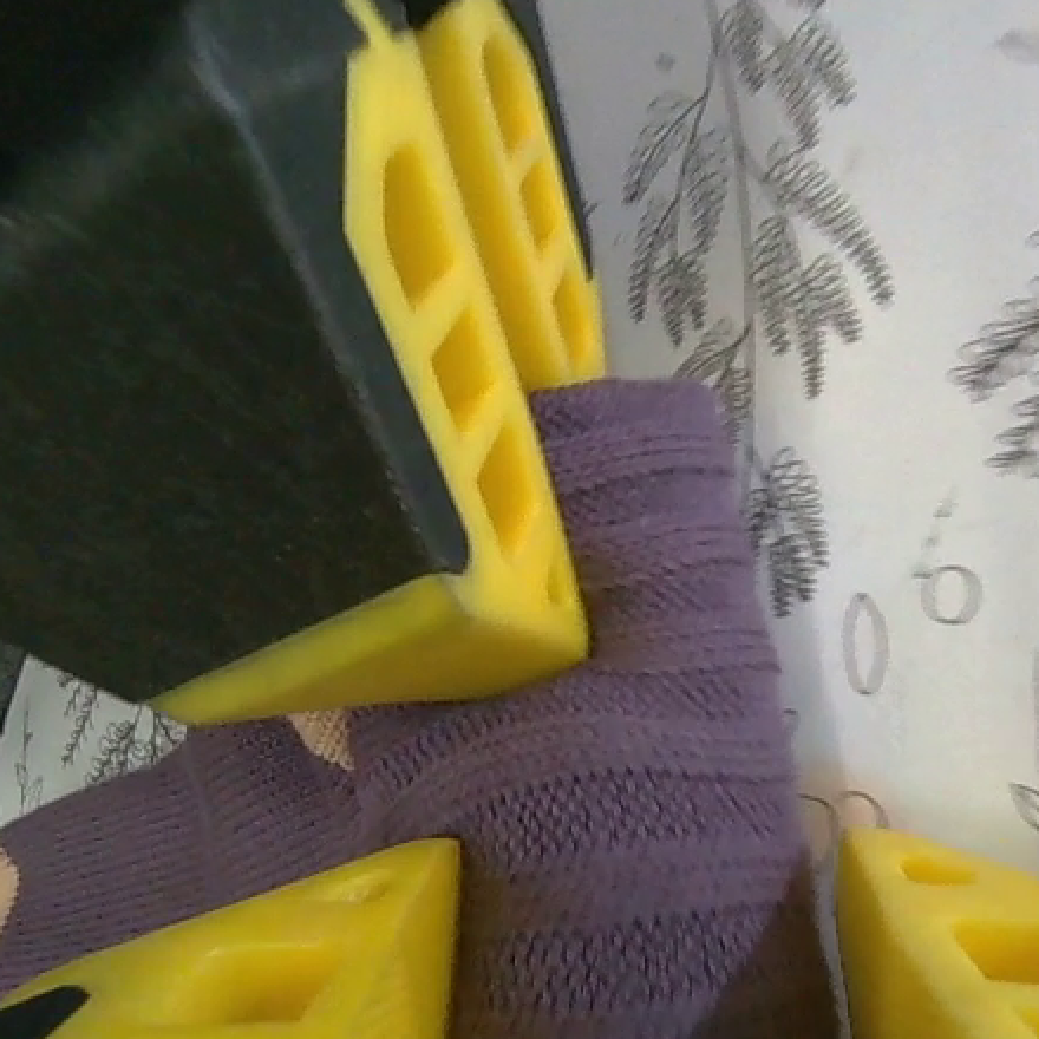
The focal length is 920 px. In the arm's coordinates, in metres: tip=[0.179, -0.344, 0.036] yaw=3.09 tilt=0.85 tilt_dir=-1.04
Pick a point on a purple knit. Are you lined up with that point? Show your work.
Purple knit: at (638, 948)
Going straight down, the gripper lands at: (646, 879)
Gap right in the picture: about 0.004 m
Gap up in the picture: about -0.005 m
Picture right, in the arm's axes = (cos(yaw), sin(yaw)) = (cos(3.09), sin(3.09)) = (-0.999, 0.052)
Picture up, in the arm's axes = (-sin(yaw), cos(yaw)) = (-0.052, -0.999)
Move = gap right * picture right + gap up * picture up = 0.004 * (-0.999, 0.052) + (-0.005) * (-0.052, -0.999) = (-0.004, 0.005) m
New position = tip + move = (0.179, -0.344) + (-0.004, 0.005) = (0.175, -0.339) m
Length of the move = sqrt((-0.004)^2 + 0.005^2) = 0.006 m
Lined up (within 0.02 m)? 0.006 < 0.02, so yes
